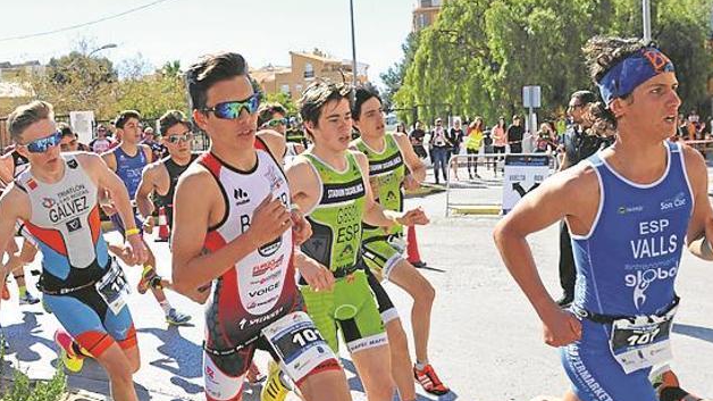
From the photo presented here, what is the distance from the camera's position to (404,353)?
18.0 feet

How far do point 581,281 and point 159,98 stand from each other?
159ft

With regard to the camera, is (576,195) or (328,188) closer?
(576,195)

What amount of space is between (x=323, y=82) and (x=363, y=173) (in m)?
0.62

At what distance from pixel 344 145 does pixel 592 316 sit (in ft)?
6.57

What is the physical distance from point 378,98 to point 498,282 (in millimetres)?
4642

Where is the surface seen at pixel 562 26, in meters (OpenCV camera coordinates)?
(9.36, -7.89, 40.82)

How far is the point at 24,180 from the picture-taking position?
5.66 metres

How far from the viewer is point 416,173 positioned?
732cm

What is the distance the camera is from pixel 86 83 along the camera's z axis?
49.9 metres

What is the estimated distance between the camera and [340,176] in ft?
16.8

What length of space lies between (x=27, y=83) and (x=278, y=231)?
166 ft

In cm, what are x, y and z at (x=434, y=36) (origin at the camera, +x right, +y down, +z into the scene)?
(388, -813, 4496)

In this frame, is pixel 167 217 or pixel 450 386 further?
pixel 167 217

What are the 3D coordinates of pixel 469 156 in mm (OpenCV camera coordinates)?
(2839, -1112, 22601)

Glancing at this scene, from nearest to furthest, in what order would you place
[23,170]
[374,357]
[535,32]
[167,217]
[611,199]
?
1. [611,199]
2. [374,357]
3. [23,170]
4. [167,217]
5. [535,32]

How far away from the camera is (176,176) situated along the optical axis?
9014 millimetres

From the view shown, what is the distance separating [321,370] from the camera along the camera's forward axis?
3922 mm

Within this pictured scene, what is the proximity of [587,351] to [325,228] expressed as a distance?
1.88 m

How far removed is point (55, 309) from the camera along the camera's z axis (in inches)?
217

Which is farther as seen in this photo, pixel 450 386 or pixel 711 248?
pixel 450 386

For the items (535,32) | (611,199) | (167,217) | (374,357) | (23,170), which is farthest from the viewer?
(535,32)

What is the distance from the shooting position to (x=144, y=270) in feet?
29.2
